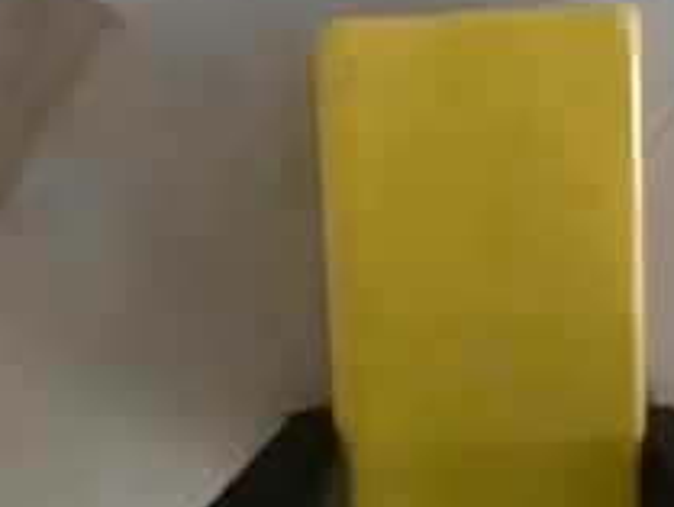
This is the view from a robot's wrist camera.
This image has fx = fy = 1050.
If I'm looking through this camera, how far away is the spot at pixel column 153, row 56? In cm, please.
10.3 centimeters.
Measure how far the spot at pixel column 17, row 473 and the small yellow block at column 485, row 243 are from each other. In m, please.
0.054 meters.
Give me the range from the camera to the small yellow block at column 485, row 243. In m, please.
0.093 meters.
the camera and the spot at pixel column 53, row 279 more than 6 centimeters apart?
Yes.
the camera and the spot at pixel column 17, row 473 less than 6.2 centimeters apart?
No.
